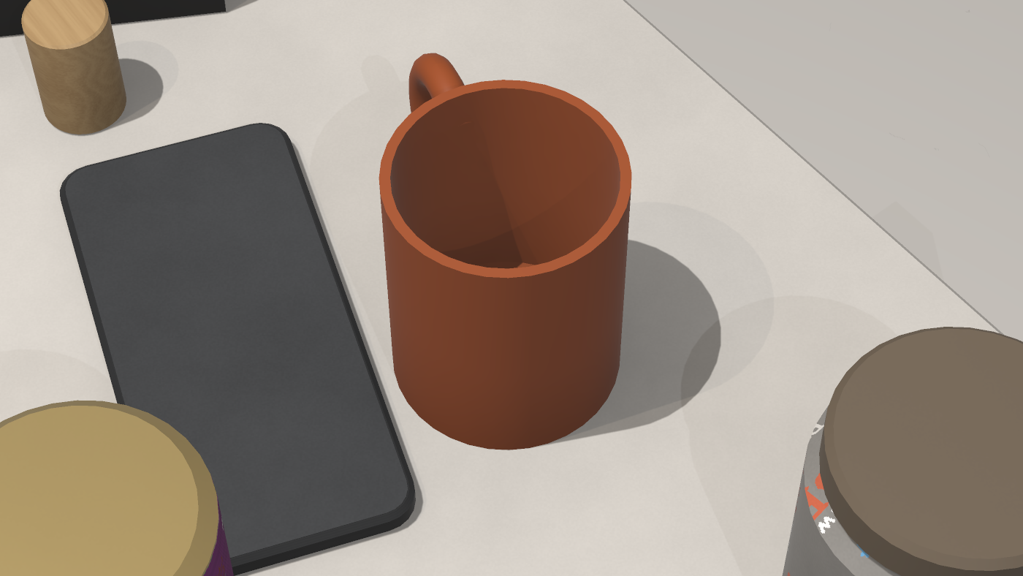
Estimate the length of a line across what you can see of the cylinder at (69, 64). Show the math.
True size ≈ 2.6 cm
Edge pixels: (34, 72), (117, 55)
Size in the image = sqrt((117 - 34)^2 + (72 - 55)^2) = 85 px
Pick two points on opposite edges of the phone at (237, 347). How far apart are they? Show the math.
True size ≈ 7.3 cm
Edge pixels: (114, 392), (350, 307)
Size in the image = sqrt((350 - 114)^2 + (392 - 307)^2) = 251 px
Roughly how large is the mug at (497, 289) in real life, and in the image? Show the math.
True size ≈ 10.6 cm
Edge pixels: (487, 448), (511, 80)
Size in the image = sqrt((511 - 487)^2 + (448 - 80)^2) = 369 px
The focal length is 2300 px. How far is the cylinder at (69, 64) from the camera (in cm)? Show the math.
Depth = focal length * true size / size in the image = 2300 * 2.6 / 85 = 70.4 cm
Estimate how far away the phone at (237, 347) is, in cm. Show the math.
Depth = focal length * true size / size in the image = 2300 * 7.3 / 251 = 66.9 cm
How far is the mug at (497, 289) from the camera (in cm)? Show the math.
Depth = focal length * true size / size in the image = 2300 * 10.6 / 369 = 66.1 cm
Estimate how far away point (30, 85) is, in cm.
74.2
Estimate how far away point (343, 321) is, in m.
0.678
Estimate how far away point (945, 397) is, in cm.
55.4
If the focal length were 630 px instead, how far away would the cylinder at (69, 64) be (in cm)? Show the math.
Depth = focal length * true size / size in the image = 630 * 2.6 / 85 = 19.3 cm
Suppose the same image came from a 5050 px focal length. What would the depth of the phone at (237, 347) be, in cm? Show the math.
Depth = focal length * true size / size in the image = 5050 * 7.3 / 251 = 146.9 cm
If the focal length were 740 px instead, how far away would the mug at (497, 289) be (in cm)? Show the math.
Depth = focal length * true size / size in the image = 740 * 10.6 / 369 = 21.3 cm
